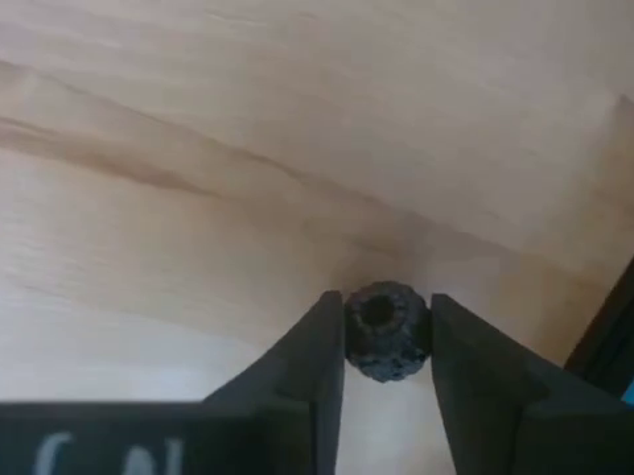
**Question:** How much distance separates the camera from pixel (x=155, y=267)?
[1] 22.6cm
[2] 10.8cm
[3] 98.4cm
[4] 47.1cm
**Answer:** 2

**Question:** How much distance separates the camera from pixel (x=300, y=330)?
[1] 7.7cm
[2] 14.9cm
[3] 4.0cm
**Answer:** 1

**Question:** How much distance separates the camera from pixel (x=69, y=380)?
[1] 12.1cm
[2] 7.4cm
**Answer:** 1

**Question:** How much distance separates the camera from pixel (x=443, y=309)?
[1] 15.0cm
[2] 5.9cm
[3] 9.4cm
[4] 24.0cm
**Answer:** 3

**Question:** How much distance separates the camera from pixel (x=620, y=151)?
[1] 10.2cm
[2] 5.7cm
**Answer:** 1

